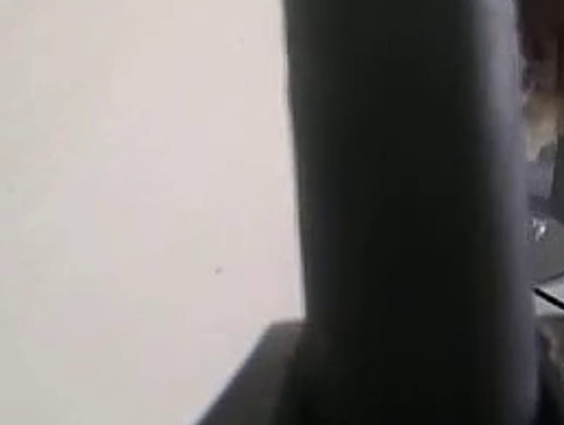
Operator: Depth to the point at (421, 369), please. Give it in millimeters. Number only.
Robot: 90
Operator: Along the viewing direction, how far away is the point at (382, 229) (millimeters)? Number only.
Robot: 88
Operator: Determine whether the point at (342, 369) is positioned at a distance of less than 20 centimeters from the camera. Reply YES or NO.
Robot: YES
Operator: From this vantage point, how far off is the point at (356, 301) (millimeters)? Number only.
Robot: 90
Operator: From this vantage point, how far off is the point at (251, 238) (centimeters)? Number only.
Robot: 26.6
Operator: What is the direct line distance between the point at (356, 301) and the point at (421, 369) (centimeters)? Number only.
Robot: 0.8
